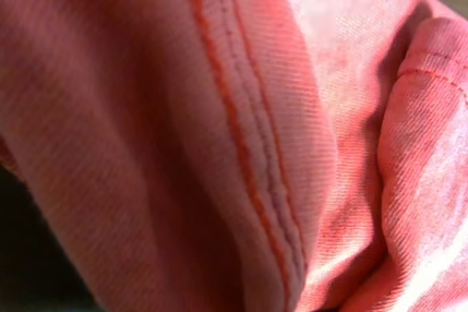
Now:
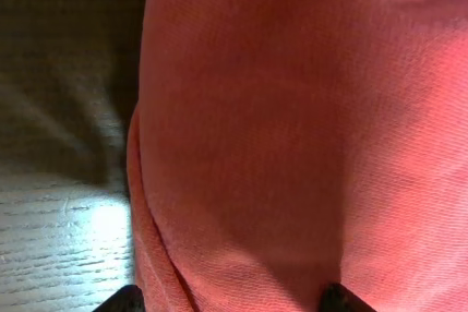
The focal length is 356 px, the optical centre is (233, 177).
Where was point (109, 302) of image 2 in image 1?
on the gripper
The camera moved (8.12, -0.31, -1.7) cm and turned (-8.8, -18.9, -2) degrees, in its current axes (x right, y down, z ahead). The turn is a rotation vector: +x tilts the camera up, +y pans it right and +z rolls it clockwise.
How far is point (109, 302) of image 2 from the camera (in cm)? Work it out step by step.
Same point in image 1: it moves with the camera, so can't triangulate
Depth by eye ≈ 7.9 cm
